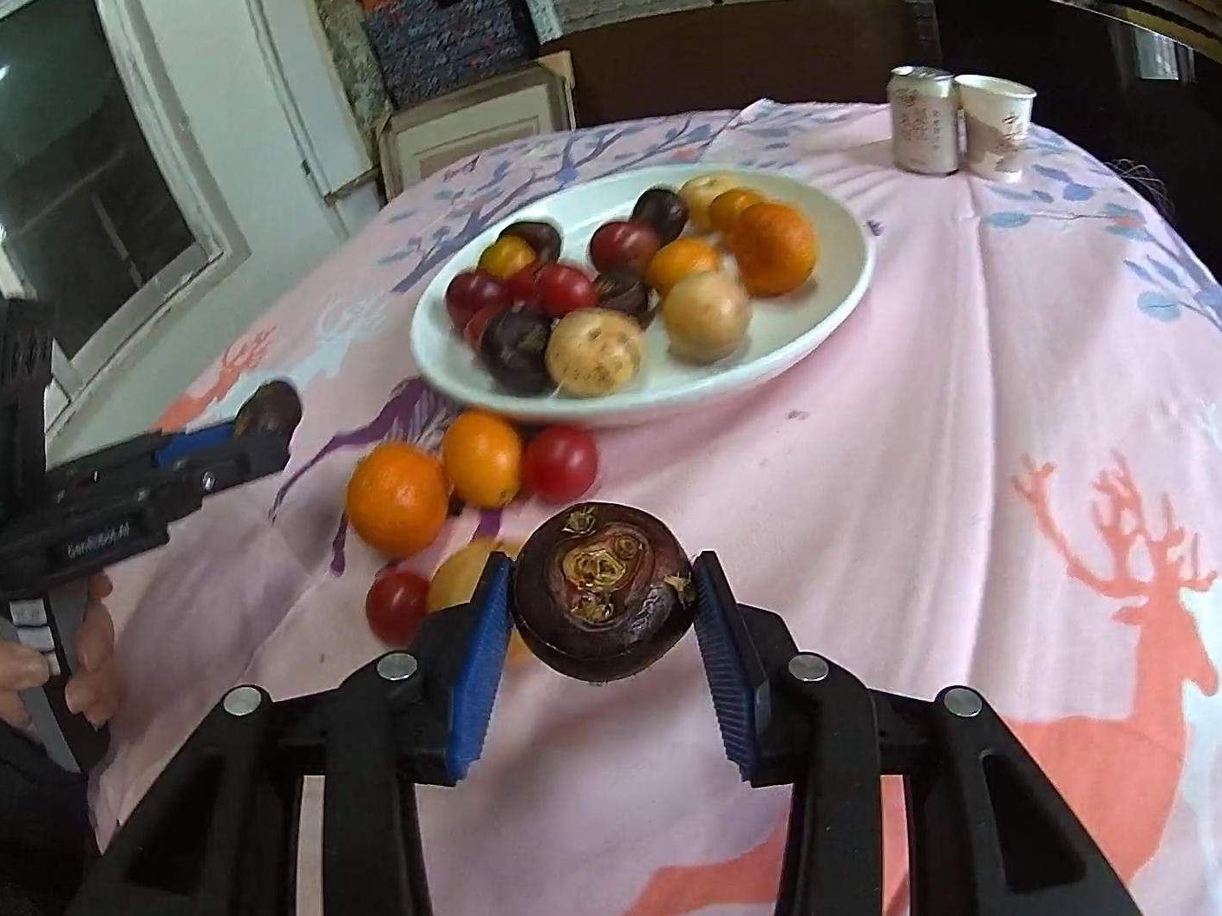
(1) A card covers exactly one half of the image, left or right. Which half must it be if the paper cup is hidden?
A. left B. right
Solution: B
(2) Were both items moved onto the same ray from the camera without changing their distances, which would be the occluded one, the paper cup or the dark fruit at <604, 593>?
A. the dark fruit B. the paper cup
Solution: B
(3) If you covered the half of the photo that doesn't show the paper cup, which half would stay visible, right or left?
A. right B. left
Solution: A
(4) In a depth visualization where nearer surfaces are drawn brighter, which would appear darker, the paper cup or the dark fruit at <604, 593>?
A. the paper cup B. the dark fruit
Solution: A
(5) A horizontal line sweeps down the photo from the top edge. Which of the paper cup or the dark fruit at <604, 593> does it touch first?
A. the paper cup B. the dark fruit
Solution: A
